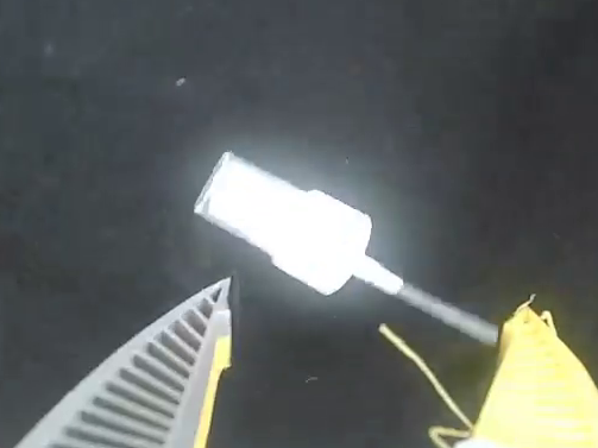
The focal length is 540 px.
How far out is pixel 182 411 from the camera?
0.09 meters

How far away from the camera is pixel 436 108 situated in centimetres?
13.8

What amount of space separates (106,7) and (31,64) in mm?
24

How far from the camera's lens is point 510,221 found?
0.15 metres

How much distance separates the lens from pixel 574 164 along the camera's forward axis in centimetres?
14.5

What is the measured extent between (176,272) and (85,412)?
2.85 inches

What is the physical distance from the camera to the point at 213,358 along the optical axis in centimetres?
10.8

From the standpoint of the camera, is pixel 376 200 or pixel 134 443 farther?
pixel 376 200

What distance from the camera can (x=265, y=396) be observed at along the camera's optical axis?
0.17m

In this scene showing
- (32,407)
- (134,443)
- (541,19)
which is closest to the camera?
(134,443)

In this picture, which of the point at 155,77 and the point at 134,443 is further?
the point at 155,77

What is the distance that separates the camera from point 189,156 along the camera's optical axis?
144mm

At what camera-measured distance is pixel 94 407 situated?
89 mm

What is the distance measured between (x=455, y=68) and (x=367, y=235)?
0.165 feet

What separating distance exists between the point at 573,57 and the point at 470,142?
0.100ft

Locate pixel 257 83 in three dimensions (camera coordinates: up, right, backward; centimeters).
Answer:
(3.5, -1.0, -13.5)

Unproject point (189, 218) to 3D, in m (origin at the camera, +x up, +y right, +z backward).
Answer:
(0.002, -0.031, -0.152)
